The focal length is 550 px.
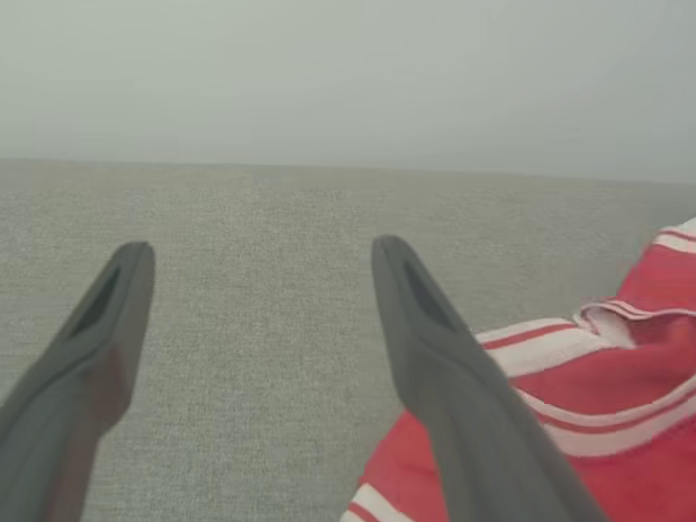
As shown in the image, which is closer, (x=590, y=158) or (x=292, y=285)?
(x=292, y=285)

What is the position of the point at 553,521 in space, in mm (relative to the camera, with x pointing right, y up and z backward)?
(21, -26, -60)

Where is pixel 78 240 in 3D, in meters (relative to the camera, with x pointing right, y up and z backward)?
(-0.173, 0.013, -0.336)

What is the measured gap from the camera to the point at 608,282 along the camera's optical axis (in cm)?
36.2

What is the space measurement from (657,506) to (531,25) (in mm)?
523

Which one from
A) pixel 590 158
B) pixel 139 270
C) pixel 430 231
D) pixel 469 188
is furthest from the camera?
pixel 590 158

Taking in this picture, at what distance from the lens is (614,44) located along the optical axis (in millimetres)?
628

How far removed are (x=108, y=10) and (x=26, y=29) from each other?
0.302ft

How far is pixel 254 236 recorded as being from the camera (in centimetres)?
35.8

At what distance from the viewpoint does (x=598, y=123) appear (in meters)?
0.685

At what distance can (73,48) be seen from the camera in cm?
54.7

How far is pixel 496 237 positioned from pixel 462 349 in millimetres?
320

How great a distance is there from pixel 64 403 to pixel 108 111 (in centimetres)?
60.8

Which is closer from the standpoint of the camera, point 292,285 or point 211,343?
point 211,343

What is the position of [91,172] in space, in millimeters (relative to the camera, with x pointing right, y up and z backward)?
(-207, 71, -420)

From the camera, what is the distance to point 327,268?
1.113ft

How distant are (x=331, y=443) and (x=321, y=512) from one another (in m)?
0.030

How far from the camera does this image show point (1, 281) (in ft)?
0.970

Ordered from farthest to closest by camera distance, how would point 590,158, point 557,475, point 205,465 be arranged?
point 590,158 → point 205,465 → point 557,475

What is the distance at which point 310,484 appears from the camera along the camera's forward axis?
0.227 m

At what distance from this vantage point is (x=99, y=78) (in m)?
0.568

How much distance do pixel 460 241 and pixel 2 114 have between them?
0.530 m

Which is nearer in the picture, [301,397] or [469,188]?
[301,397]
